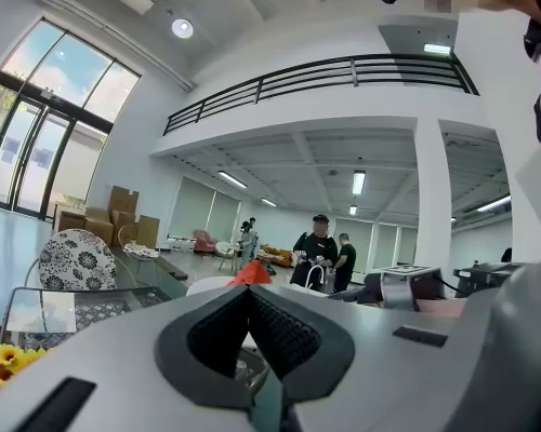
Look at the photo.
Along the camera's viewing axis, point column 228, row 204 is 579.0cm out.
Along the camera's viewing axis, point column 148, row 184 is 327.8cm out.
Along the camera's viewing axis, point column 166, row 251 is 386.1cm out.
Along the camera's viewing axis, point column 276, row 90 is 210.7cm out.
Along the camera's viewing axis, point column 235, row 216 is 610.3cm out.
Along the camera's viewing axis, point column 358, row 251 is 559.4cm out.
